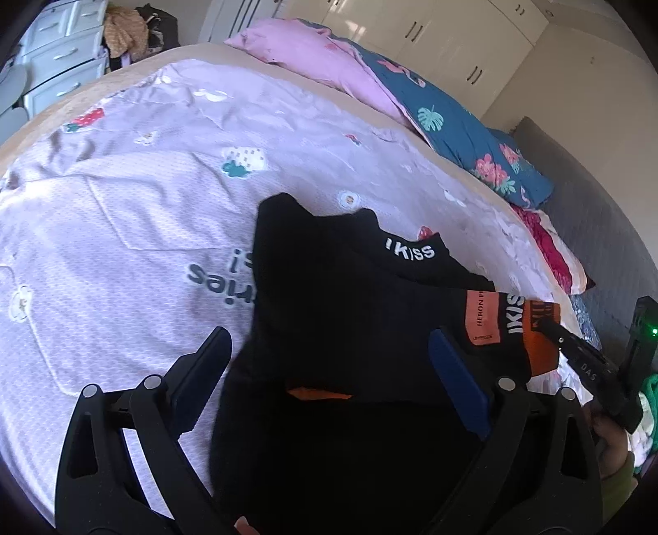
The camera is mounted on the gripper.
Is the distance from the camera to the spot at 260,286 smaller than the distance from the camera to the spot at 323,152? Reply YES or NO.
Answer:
YES.
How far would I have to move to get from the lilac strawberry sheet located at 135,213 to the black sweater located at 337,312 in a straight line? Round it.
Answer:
roughly 21 cm
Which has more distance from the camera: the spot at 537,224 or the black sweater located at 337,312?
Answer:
I'd go with the spot at 537,224.
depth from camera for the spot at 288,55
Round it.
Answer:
Roughly 77 cm.
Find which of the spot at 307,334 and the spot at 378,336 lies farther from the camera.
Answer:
The spot at 378,336 is the farther one.
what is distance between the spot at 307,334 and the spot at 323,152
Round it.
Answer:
Around 32 cm, point to point.
